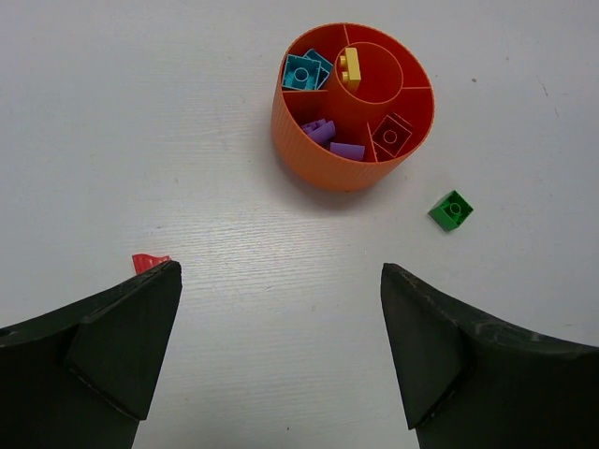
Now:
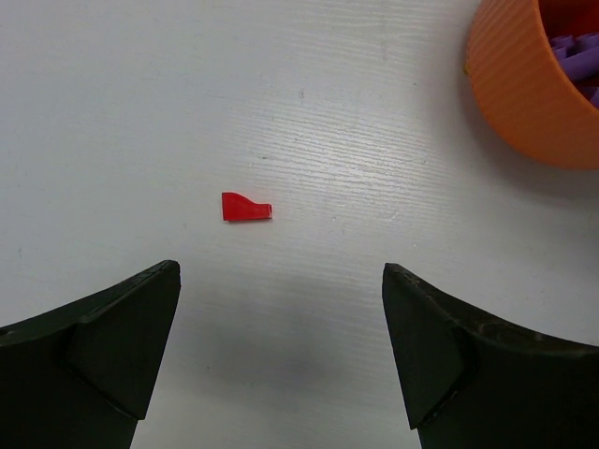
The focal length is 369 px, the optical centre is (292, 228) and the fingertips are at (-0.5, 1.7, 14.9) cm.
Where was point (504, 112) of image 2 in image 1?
[299, 165]
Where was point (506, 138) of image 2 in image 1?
[308, 180]
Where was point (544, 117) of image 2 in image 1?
[315, 162]
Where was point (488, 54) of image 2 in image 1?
[280, 136]
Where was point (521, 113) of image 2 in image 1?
[306, 163]
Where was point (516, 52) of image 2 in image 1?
[289, 132]
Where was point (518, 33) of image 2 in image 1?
[286, 123]
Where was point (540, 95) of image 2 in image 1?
[307, 151]
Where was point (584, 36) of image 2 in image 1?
[318, 120]
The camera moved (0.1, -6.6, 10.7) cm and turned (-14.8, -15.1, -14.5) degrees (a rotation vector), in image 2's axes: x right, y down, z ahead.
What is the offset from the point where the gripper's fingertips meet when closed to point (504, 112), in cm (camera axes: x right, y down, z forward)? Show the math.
Same point in image 1: (299, 165)
Lens distortion: small
Without the rotation = (299, 165) rotated by (14.8, 15.1, 14.5) degrees = (435, 72)
Shift in x = 435 - 504 = -69 px
Pixels from centre = 435 - 292 = 143 px
Depth = (focal length * move right - pixels from centre * move ahead) / shift = (369 * 0.1 - 143 * 10.7) / (-69) = (36.9 - 1530.1) / (-69) = -1493.2 / (-69) = 21.6 cm
Right of the camera ~ 12.6 cm
Down from the camera ~ -6.9 cm
From the fingertips = (right, down, depth) - fingertips = (12.6, -6.9, 21.6) - (-0.5, 1.7, 14.9) = (13.1, -8.6, 6.7) cm
If I closed now, would that point be between the fingertips? no
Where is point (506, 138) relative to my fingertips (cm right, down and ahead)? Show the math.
Same point in image 1: (308, 180)
Lens distortion: small
Without the rotation = (308, 180) rotated by (14.8, 15.1, 14.5) degrees = (440, 92)
Shift in x = 440 - 506 = -66 px
Pixels from centre = 440 - 292 = 148 px
Depth = (focal length * move right - pixels from centre * move ahead) / shift = (369 * 0.1 - 148 * 10.7) / (-66) = (36.9 - 1583.6) / (-66) = -1546.7 / (-66) = 23.4 cm
Right of the camera ~ 13.8 cm
Down from the camera ~ -5.7 cm
From the fingertips = (right, down, depth) - fingertips = (13.8, -5.7, 23.4) - (-0.5, 1.7, 14.9) = (14.3, -7.4, 8.5) cm
If I closed now, would that point be between the fingertips? no
